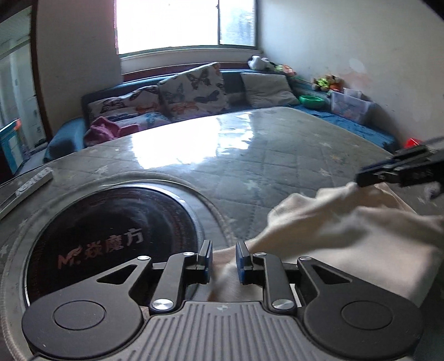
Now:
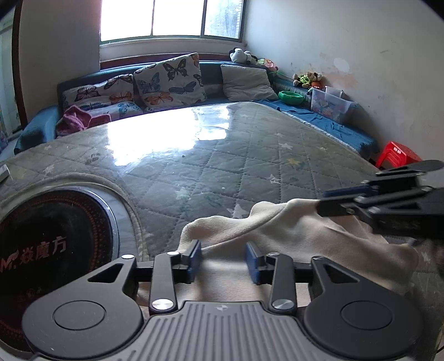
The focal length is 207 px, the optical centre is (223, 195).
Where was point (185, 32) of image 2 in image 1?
[202, 42]
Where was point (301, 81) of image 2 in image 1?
[320, 84]
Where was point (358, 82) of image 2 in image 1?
[374, 82]
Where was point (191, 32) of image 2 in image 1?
[207, 42]
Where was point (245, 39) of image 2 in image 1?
[261, 46]
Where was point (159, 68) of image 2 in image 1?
[182, 79]
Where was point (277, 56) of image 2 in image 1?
[294, 61]
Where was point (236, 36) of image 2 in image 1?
[252, 44]
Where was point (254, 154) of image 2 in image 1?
[302, 152]
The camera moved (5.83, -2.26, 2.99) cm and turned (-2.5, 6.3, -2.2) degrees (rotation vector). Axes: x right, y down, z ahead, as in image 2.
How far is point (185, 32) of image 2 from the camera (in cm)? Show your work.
Match in image 1: (202, 42)
Lens distortion: too large to triangulate
Estimated depth ≈ 208.1 cm
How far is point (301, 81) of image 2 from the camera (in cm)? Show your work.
Match in image 1: (320, 84)
Lens distortion: too large to triangulate
Estimated depth ≈ 195.0 cm
